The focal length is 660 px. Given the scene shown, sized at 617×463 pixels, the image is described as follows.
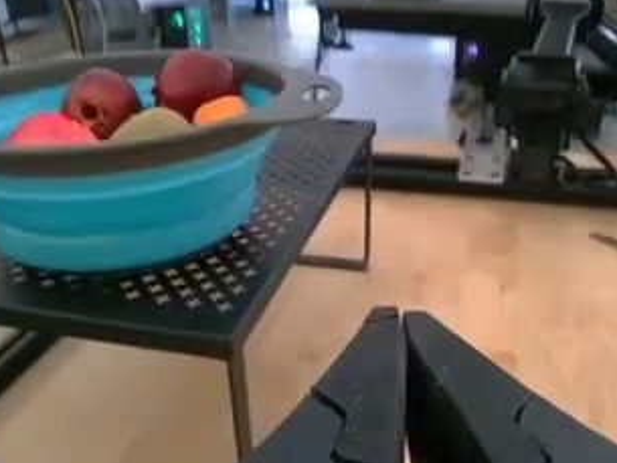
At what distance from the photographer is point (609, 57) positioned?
998mm

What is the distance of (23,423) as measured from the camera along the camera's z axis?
1.427ft

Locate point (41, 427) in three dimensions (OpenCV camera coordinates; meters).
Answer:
(-0.172, 0.126, 0.430)

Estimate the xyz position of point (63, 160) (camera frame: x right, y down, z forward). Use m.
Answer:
(-0.096, -0.028, 0.261)

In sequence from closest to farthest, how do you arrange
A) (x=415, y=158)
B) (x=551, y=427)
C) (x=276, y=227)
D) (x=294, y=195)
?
(x=551, y=427) → (x=276, y=227) → (x=294, y=195) → (x=415, y=158)

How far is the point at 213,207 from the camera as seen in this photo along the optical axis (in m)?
0.318

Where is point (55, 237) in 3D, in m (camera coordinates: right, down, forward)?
(-0.116, 0.003, 0.305)

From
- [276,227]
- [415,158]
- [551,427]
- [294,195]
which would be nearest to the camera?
[551,427]

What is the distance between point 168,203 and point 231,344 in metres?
0.069

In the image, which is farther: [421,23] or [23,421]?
[421,23]

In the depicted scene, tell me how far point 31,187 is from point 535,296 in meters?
0.417

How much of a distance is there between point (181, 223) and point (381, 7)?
95.2 centimetres

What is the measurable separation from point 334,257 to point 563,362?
23.0 cm

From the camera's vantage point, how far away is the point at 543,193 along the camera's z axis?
27.94 inches

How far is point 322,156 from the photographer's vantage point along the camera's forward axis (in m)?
0.476

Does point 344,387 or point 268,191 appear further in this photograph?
point 268,191

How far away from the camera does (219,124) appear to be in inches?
11.04

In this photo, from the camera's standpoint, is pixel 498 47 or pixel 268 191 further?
pixel 498 47

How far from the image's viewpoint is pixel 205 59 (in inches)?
15.15

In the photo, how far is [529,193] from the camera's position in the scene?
71.5cm

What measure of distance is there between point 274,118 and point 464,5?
901 millimetres

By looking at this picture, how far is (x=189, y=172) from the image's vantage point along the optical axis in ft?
0.946
